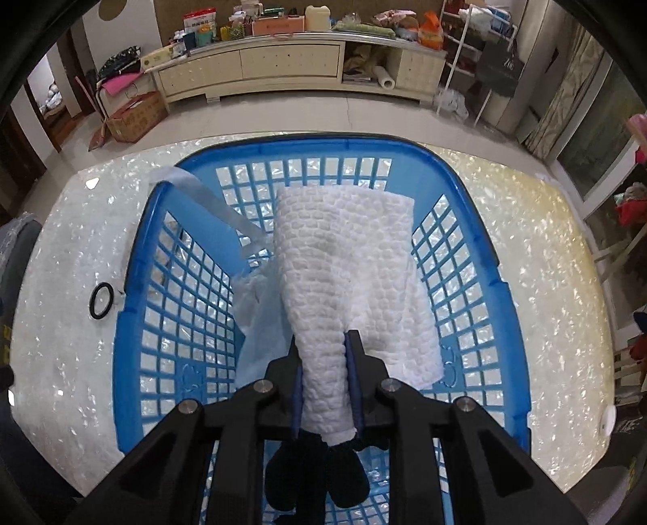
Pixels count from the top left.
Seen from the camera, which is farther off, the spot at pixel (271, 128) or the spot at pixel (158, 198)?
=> spot at pixel (271, 128)
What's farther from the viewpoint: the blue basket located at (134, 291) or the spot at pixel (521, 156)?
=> spot at pixel (521, 156)
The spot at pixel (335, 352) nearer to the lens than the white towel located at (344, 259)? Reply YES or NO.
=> YES
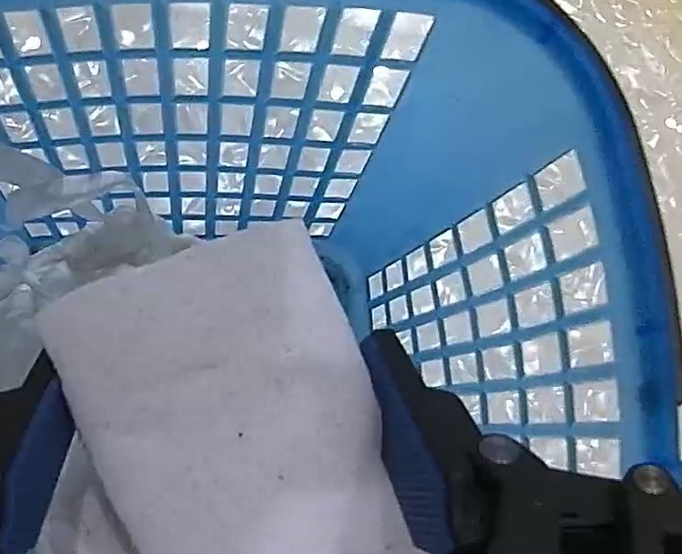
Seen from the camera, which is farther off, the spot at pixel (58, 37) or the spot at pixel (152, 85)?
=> spot at pixel (152, 85)
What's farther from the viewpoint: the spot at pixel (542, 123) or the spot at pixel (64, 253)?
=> spot at pixel (64, 253)
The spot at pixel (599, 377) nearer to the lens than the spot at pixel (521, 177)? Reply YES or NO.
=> YES
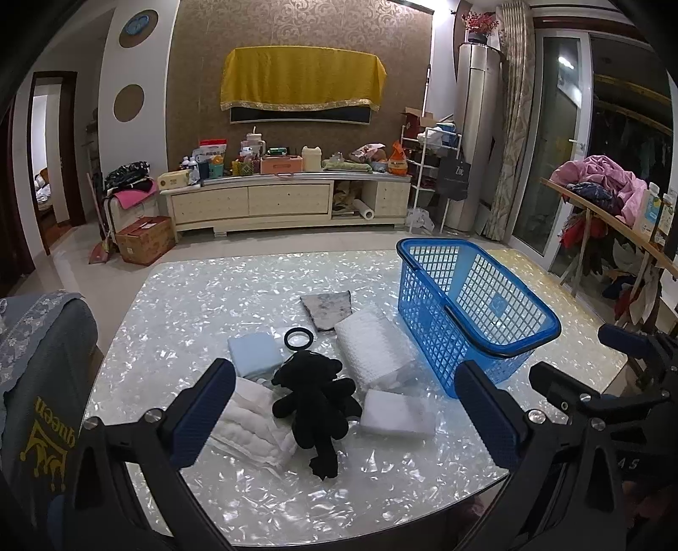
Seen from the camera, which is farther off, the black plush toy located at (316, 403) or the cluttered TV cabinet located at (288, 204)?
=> cluttered TV cabinet
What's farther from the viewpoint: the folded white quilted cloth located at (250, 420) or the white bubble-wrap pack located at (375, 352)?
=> white bubble-wrap pack
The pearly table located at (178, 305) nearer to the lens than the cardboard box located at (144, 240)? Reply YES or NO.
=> YES
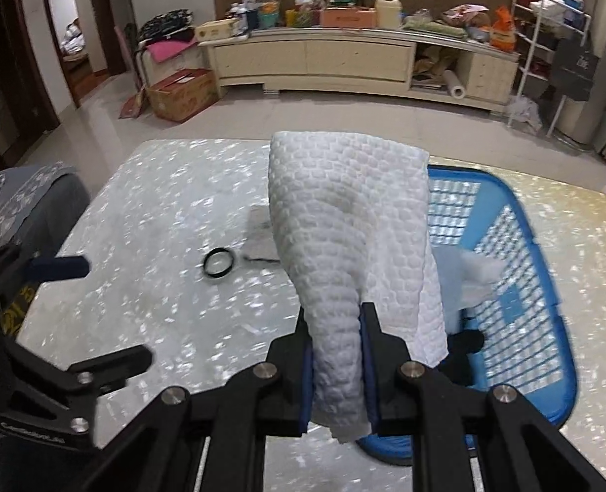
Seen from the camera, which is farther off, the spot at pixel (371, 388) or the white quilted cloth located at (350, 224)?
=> white quilted cloth located at (350, 224)
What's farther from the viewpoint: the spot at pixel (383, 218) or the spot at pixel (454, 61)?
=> spot at pixel (454, 61)
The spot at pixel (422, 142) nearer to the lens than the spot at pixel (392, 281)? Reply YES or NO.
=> NO
